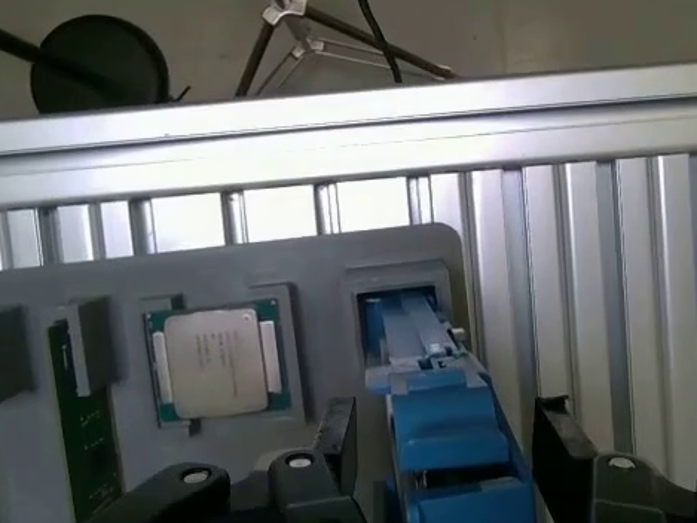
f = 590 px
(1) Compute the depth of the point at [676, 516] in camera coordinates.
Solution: 10.0 centimeters.
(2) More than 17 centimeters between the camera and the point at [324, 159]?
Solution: Yes.
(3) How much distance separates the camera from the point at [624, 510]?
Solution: 8.9 centimeters.
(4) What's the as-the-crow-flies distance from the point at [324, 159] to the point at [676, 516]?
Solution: 19.0 centimeters.
